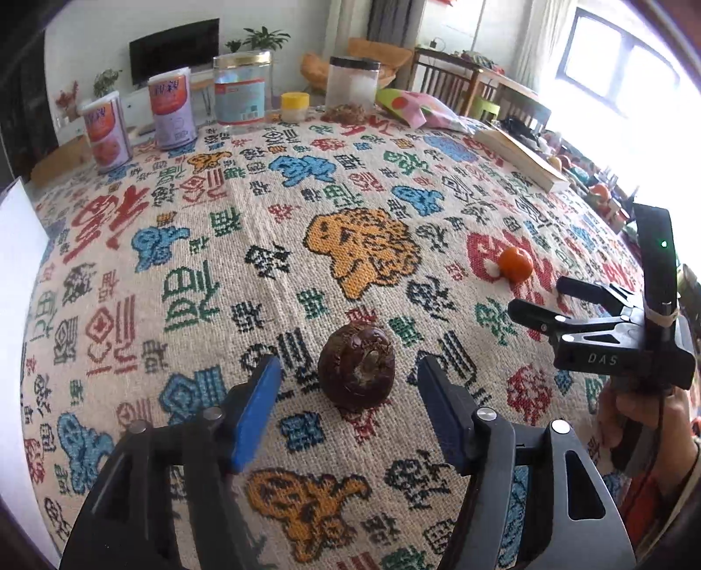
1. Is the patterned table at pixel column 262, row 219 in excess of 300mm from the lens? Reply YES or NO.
NO
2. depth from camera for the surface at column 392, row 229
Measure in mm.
Its depth is about 231mm.
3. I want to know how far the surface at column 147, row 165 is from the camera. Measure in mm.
About 268mm.
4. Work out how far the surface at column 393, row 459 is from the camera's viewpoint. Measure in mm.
Looks like 122mm.
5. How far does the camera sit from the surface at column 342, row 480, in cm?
Around 11cm.
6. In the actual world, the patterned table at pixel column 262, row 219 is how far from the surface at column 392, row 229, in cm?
Close to 11cm.
